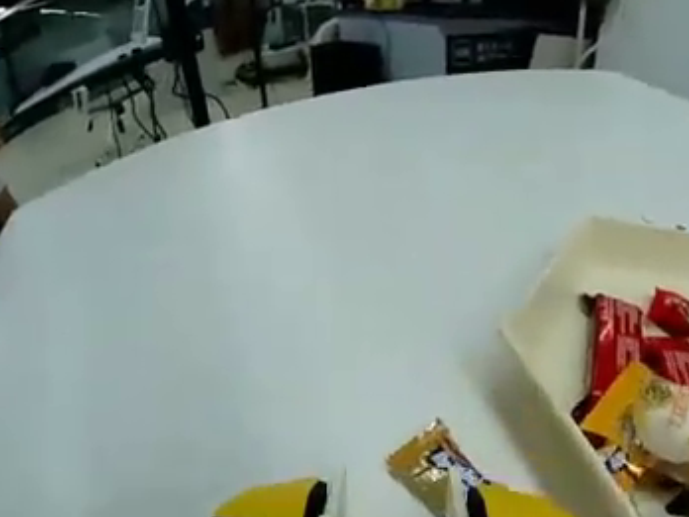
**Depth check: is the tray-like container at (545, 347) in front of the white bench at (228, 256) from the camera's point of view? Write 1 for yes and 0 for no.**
1

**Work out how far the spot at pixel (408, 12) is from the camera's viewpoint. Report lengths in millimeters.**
Approximately 2041 mm.

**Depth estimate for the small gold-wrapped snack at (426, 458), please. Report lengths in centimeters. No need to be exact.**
I'd estimate 15 cm.

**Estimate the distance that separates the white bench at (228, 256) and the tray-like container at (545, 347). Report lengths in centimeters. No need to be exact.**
21 cm

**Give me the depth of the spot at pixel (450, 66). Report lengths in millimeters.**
Around 1915 mm.

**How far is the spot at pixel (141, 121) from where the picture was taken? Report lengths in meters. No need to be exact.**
The camera is 3.19 m from the spot at pixel (141, 121).

